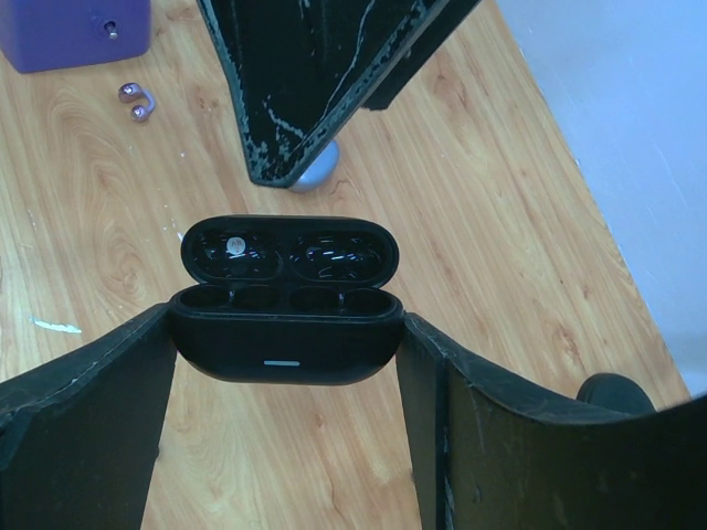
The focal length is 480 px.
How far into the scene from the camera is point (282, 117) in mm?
112

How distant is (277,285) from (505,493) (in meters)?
0.083

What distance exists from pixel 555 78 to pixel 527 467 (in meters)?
0.634

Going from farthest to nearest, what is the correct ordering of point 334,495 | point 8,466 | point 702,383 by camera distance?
1. point 702,383
2. point 334,495
3. point 8,466

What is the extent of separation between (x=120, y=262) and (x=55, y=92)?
141 mm

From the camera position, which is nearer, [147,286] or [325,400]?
[147,286]

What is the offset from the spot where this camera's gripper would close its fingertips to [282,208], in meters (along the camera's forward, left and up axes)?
(0.251, 0.040, 0.065)

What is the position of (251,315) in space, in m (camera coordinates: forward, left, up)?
(0.124, 0.027, -0.013)

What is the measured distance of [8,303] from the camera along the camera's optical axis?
0.933 ft

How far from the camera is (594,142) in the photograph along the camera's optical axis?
59.0cm

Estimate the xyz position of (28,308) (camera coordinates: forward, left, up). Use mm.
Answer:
(289, 213, -29)

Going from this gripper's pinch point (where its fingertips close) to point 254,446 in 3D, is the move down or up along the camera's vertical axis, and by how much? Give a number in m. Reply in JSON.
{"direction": "down", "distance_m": 0.114}

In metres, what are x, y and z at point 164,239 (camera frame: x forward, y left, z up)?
(0.344, 0.143, 0.020)

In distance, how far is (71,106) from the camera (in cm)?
33.6

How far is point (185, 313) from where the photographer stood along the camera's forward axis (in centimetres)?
12.4

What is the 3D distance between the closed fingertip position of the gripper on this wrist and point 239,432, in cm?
22.1

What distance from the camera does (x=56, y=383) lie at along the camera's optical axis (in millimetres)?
82

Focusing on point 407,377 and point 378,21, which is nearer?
point 378,21

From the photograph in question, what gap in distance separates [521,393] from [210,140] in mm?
359

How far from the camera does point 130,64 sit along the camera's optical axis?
36.8 cm

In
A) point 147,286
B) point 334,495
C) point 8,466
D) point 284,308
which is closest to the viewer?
point 8,466

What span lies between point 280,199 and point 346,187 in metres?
0.068

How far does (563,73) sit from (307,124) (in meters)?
0.583

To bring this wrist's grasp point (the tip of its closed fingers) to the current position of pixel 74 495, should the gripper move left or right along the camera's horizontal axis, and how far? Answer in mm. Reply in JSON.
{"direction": "left", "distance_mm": 27}

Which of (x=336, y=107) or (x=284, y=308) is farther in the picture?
(x=284, y=308)

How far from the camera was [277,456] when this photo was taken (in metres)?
0.343

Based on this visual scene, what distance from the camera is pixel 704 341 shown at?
0.562 metres
